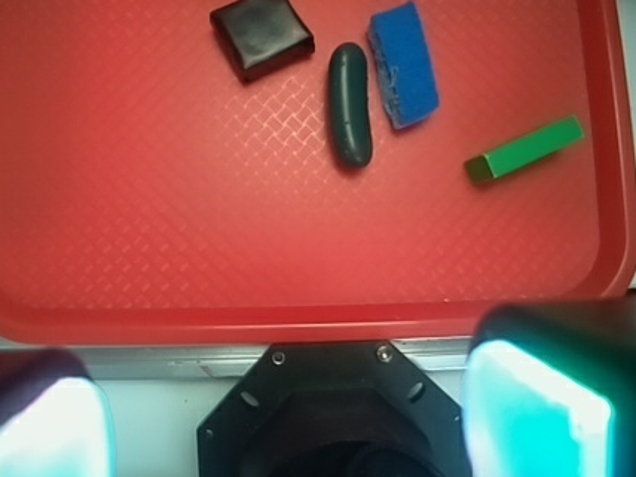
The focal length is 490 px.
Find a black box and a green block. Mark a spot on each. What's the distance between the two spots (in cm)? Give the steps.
Black box: at (260, 28), depth ≈ 28.9 cm
Green block: at (523, 152), depth ≈ 27.7 cm
Offset across the image ≈ 16.8 cm
Depth offset = 28.9 - 27.7 = 1.2 cm
Distance = √(offset across the image² + depth offset²) = √(16.8² + 1.2²) = 16.8 cm
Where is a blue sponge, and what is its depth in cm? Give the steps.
Position in the image: (404, 66)
Opposite edges: (390, 9), (417, 123)
Span in the image = √((417 - 390)² + (123 - 9)²) = 117 px
Physical span ≈ 7.1 cm
Depth = focal length × physical span / span in the image = 490 × 7.1 / 117 = 29.7 cm
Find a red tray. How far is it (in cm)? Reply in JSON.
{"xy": [109, 228], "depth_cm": 29.2}
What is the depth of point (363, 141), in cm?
28.5
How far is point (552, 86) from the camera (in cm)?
30.5
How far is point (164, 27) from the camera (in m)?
0.303
